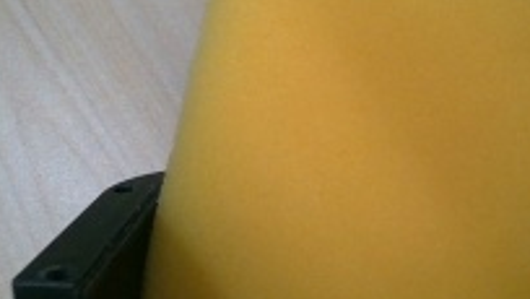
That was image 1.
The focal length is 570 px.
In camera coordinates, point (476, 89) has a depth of 7.6 centimeters.
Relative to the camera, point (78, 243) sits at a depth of 7.5 centimeters.
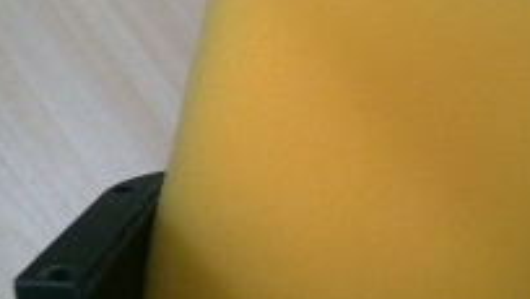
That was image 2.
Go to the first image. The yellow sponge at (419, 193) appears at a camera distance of 7.6 centimeters.
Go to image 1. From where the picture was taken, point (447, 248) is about 7.5 centimeters away.
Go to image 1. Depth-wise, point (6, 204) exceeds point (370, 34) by 8.5 centimeters.
